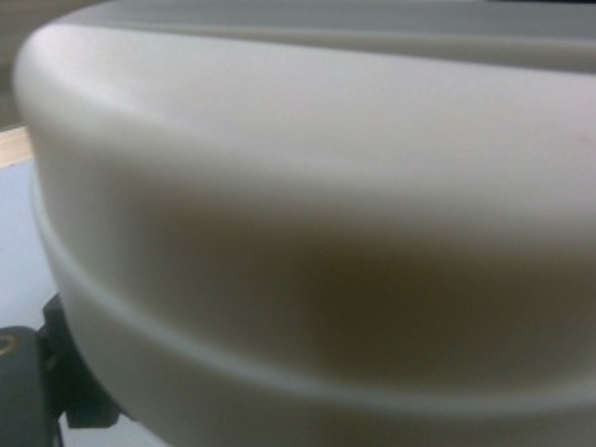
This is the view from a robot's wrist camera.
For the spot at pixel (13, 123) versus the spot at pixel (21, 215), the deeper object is the spot at pixel (13, 123).
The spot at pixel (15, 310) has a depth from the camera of 6 inches.
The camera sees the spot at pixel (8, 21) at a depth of 43 inches.
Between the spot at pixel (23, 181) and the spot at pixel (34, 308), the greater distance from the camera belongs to the spot at pixel (23, 181).
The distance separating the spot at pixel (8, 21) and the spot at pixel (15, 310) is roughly 53 inches.
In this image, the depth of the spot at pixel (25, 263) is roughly 7 inches.
